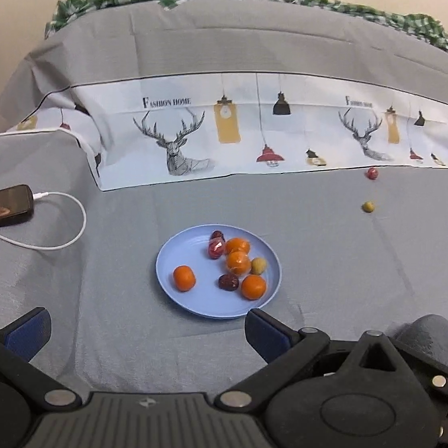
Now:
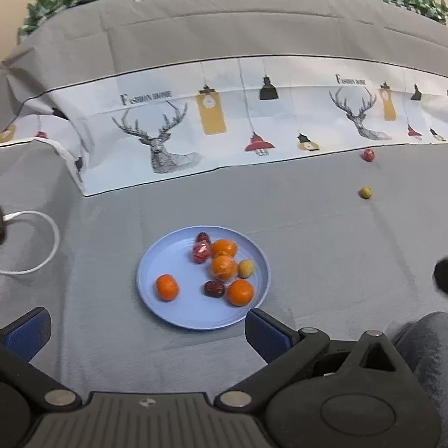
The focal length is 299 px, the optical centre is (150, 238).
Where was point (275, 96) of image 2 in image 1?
[288, 112]
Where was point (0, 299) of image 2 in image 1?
[26, 272]
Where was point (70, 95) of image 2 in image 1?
[94, 92]
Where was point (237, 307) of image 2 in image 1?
[249, 301]
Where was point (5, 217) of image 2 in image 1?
[34, 196]
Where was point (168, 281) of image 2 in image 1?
[186, 272]
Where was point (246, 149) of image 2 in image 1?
[257, 160]
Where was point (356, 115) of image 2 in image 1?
[362, 136]
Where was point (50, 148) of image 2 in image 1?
[73, 140]
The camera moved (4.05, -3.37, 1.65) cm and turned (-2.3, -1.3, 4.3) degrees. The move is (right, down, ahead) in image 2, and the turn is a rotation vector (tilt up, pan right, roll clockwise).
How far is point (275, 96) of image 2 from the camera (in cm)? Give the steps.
In image 1: (288, 112)
Lens distortion: too large to triangulate
Estimated depth ≈ 66.8 cm
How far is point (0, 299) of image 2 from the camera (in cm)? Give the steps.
In image 1: (26, 272)
Lens distortion: too large to triangulate
Estimated depth ≈ 30.5 cm
